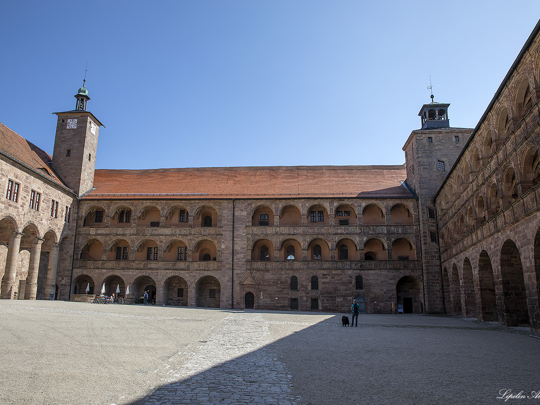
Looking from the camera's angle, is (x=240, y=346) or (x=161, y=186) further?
(x=161, y=186)

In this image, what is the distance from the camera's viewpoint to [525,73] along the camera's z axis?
16.0 metres

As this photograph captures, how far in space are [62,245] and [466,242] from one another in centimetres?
3103

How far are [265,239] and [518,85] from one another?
23.4 metres

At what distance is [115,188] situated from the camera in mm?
38529

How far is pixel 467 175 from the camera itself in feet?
80.6

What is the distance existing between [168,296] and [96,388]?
30369 mm

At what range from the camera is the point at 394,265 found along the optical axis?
111 feet

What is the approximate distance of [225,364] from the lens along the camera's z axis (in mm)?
9317

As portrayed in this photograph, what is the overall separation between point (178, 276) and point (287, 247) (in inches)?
378

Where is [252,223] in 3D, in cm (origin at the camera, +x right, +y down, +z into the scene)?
(-156, 187, 3661)

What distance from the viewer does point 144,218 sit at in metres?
37.9

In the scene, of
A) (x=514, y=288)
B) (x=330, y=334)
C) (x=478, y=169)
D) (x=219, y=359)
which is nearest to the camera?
(x=219, y=359)

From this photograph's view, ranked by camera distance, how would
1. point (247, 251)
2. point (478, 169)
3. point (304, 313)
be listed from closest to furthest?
point (478, 169) < point (304, 313) < point (247, 251)

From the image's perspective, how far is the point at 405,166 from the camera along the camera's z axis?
42.6 meters

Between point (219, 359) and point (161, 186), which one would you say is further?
point (161, 186)

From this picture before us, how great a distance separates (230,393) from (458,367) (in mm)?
5191

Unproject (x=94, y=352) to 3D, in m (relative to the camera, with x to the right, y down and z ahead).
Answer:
(-4.02, 3.45, 9.57)

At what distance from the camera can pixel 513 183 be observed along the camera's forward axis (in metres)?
20.1

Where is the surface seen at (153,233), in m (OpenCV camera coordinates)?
(-10.03, 2.67, 35.86)

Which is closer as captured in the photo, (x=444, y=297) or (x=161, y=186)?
(x=444, y=297)

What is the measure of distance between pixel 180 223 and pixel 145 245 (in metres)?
3.66

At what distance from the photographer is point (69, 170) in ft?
122
